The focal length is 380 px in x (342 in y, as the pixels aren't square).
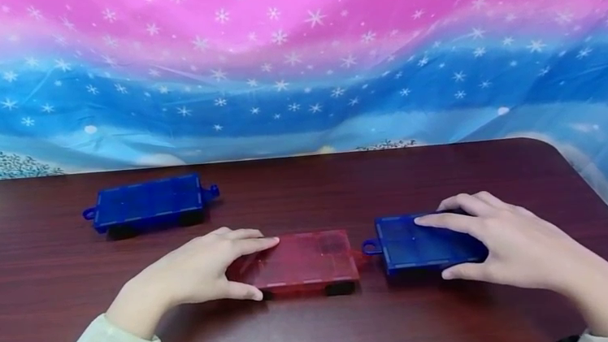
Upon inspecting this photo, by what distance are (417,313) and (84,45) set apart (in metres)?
0.525

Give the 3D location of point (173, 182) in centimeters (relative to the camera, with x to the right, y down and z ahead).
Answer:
(-19.3, 1.9, 54.8)

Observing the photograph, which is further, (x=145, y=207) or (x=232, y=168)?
(x=232, y=168)

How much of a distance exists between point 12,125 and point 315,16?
437 millimetres

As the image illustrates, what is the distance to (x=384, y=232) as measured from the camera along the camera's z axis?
1.533 ft

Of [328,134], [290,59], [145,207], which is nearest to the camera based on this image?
[290,59]

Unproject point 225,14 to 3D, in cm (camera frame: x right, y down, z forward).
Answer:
(-8.0, -17.7, 38.0)

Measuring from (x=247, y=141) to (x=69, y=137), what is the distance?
0.260m

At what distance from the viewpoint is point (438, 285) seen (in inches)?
19.35

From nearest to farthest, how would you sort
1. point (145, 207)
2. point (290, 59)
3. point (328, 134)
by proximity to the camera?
point (290, 59), point (145, 207), point (328, 134)

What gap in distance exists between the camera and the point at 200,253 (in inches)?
14.93

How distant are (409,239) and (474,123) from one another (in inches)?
11.35

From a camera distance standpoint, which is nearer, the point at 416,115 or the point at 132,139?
the point at 132,139

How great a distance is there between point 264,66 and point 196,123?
0.142m

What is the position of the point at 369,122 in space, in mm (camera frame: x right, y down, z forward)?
(99, -83, 606)

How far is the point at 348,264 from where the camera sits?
1.514 ft

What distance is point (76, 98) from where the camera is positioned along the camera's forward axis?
49.5 cm

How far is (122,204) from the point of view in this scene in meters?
0.517

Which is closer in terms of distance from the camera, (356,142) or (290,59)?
(290,59)

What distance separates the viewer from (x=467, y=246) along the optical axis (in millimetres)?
445

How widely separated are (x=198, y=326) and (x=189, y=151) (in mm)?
278

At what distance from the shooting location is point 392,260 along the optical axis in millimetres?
440

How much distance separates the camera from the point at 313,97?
49.6 cm
